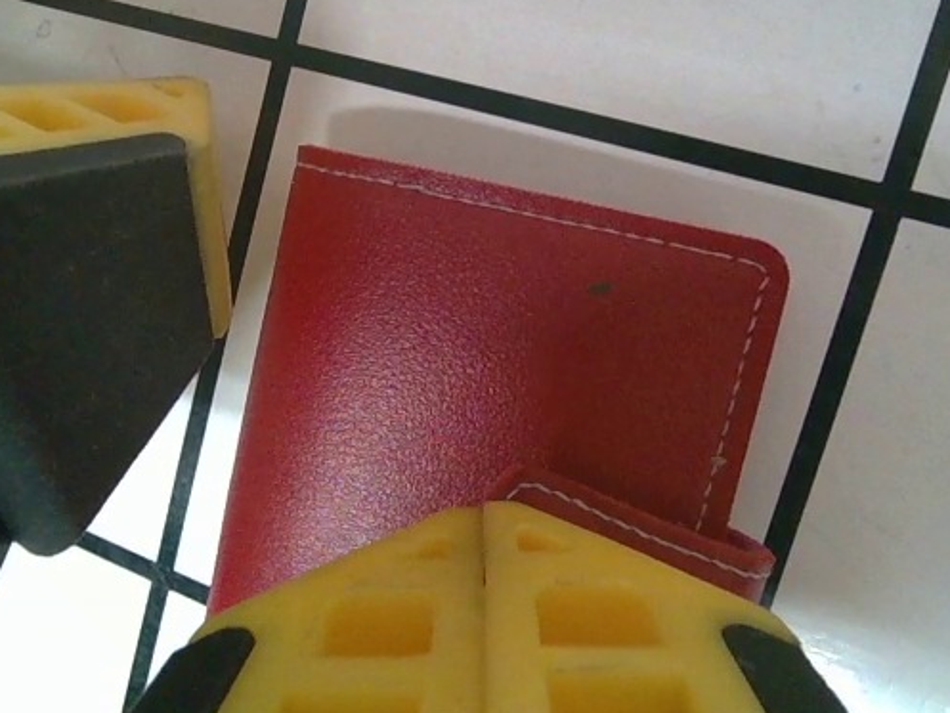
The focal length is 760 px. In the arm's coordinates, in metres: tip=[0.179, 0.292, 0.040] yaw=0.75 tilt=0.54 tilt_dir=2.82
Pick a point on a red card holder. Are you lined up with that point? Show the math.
Red card holder: pixel (469, 329)
Going straight down, the gripper lands at: (533, 480)
Error right in the picture ≈ -0.004 m
Error up in the picture ≈ 0.026 m
Picture right, in the arm's axes = (cos(yaw), sin(yaw)) = (cos(0.75), sin(0.75)) = (0.732, 0.682)
Picture up, in the arm's axes = (-sin(yaw), cos(yaw)) = (-0.682, 0.732)
Move = error right · picture right + error up · picture up = -0.004 · (0.732, 0.682) + 0.026 · (-0.682, 0.732) = (-0.021, 0.016) m
Goal = tip + move = (0.179, 0.292) + (-0.021, 0.016) = (0.158, 0.308) m
Distance to move = √((-0.021)² + 0.016²) = 0.026 m
Lined up (within 0.02 m)? 0.026 ≥ 0.02, so no
